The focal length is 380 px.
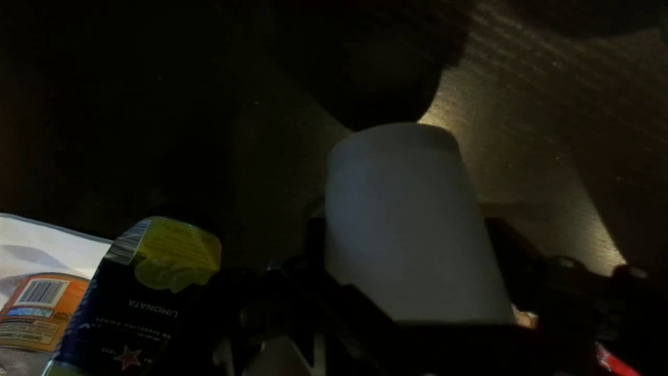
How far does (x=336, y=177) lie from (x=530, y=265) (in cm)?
7.8

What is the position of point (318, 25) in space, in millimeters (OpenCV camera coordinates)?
(-8, -74, 171)

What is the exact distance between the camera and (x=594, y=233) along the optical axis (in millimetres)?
260

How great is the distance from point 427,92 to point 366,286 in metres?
0.111

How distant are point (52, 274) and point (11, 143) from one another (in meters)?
0.127

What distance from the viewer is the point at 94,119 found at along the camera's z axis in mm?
210

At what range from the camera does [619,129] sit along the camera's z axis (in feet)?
0.665

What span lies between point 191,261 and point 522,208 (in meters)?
0.215

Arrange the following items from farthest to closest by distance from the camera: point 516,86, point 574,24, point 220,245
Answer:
point 220,245 > point 516,86 > point 574,24

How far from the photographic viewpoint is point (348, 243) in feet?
0.445

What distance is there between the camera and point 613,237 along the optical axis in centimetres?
26.1

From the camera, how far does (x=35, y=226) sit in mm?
268

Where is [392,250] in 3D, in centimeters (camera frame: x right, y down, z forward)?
(1.8, 2.0, 12.6)

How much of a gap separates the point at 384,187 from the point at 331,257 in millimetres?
32

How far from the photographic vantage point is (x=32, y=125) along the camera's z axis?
21.4cm

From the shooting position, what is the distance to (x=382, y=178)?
0.142m

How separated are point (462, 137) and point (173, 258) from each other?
189mm

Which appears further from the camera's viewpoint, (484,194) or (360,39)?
(484,194)

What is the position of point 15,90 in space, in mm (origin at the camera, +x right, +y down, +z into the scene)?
(-166, -52, 199)

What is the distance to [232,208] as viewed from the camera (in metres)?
0.255

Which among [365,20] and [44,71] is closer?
[365,20]

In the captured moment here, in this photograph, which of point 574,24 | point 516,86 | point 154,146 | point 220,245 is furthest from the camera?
point 220,245

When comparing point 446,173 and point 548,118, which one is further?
point 548,118
